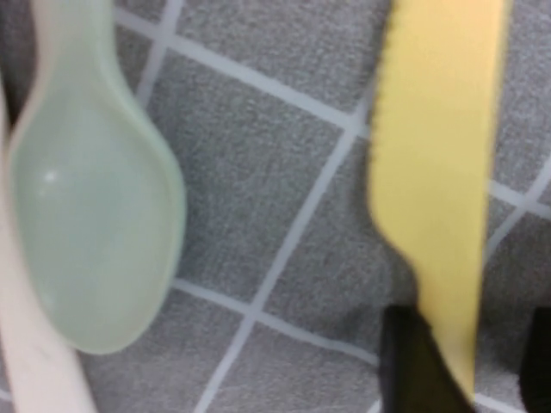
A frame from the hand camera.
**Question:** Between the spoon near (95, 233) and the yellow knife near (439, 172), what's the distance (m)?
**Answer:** 0.070 meters

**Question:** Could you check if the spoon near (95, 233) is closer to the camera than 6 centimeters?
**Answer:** Nope

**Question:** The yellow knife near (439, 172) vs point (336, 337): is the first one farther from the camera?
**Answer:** Nope

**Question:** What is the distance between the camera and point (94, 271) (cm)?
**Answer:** 11.0 centimeters

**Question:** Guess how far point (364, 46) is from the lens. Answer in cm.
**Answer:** 9.7 centimeters

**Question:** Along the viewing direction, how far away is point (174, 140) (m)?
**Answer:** 0.106 meters

